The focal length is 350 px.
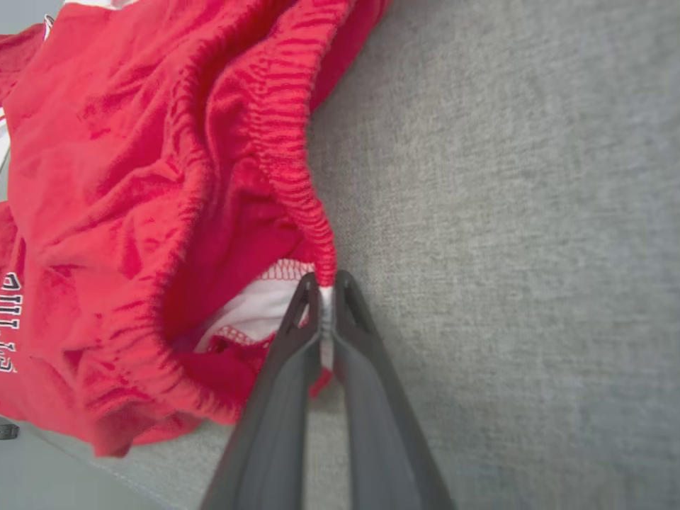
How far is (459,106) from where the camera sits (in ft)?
0.28

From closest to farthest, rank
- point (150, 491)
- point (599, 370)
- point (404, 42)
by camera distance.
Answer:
point (599, 370)
point (404, 42)
point (150, 491)

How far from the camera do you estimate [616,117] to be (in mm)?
71

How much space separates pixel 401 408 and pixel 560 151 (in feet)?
0.20

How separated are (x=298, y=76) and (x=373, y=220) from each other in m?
0.04

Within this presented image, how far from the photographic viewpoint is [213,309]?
11.0 cm

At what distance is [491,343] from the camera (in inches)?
3.11

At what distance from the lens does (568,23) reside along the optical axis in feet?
0.25

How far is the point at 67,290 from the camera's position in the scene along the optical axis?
0.465 ft

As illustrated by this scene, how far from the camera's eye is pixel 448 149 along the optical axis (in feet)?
0.29

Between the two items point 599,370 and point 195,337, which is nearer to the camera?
point 599,370

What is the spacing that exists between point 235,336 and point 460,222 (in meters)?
0.07

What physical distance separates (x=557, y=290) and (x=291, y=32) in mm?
87

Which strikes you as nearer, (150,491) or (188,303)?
(188,303)

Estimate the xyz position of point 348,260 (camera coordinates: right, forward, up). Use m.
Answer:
(0.002, 0.098, -0.001)

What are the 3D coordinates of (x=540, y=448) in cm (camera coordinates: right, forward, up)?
(4.1, 7.4, -4.0)

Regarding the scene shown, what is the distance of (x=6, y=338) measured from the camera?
0.17 m

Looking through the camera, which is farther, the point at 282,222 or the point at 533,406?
the point at 282,222

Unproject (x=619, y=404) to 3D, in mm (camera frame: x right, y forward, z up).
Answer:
(52, 67, -28)

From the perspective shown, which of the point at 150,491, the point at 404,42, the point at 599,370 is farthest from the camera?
the point at 150,491

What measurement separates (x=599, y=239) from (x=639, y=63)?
36 millimetres

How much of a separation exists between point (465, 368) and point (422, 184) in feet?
0.15

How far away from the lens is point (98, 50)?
192 millimetres
